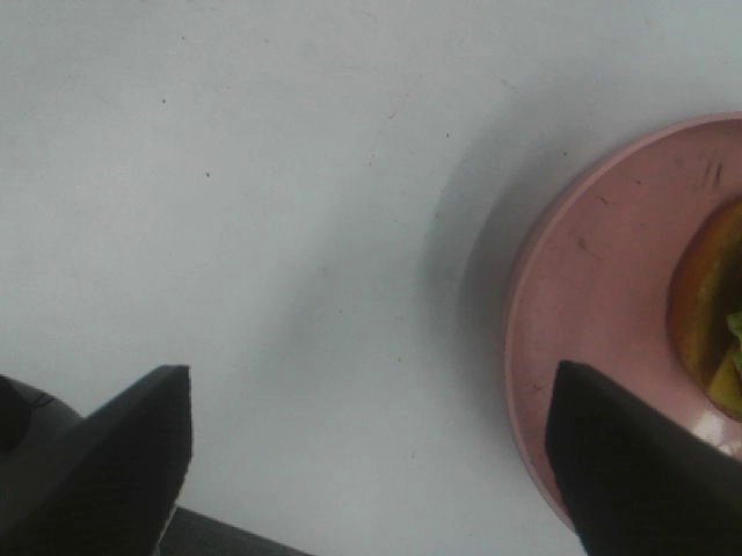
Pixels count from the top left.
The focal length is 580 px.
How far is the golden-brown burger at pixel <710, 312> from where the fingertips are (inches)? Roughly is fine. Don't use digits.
Seven inches.
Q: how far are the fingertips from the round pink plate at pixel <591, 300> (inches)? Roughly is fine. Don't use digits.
Seven inches.
